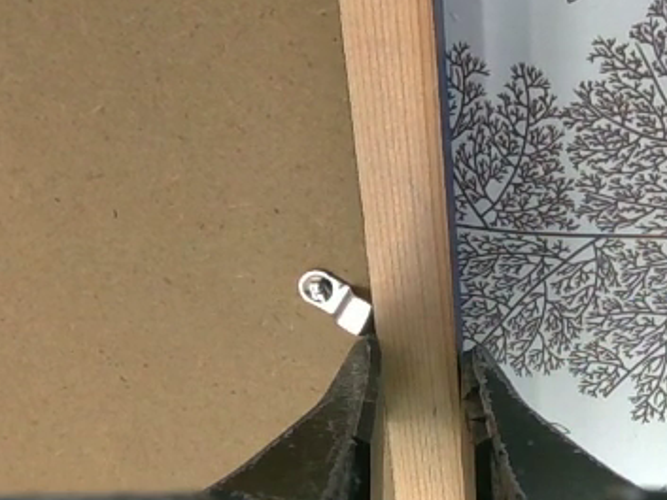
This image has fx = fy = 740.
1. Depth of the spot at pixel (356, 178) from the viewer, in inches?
6.0 inches.
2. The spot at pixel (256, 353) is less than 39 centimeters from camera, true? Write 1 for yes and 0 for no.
1
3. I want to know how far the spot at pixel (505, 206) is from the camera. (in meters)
0.145 meters.
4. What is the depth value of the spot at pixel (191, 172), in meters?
0.161 meters.
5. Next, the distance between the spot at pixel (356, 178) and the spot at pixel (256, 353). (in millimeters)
49 millimeters.
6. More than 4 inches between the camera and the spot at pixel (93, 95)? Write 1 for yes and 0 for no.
1
